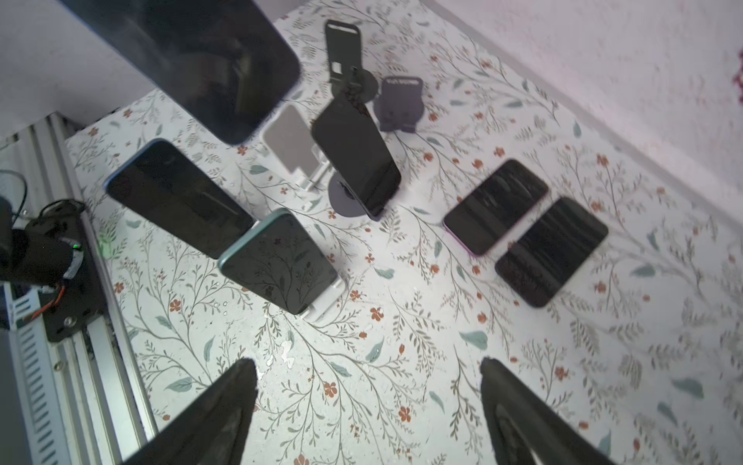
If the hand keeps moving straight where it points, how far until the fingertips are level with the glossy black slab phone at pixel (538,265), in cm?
21.0 centimetres
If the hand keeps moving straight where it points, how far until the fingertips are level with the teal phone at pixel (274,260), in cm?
13.5 centimetres
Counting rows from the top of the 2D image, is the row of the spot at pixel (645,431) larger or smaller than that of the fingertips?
Larger
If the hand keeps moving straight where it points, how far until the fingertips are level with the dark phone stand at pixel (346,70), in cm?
40.7 centimetres
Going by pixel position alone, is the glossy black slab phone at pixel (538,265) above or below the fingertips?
Above
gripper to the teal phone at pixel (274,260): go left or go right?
Left
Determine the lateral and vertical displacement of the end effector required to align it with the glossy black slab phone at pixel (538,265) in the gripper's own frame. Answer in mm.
219 millimetres to the right, 105 millimetres down
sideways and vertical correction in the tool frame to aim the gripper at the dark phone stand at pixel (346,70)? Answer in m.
0.029 metres to the left, 0.107 metres up
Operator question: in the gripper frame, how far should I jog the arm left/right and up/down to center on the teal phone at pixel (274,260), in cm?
8.2 centimetres to the left, 4.5 centimetres down
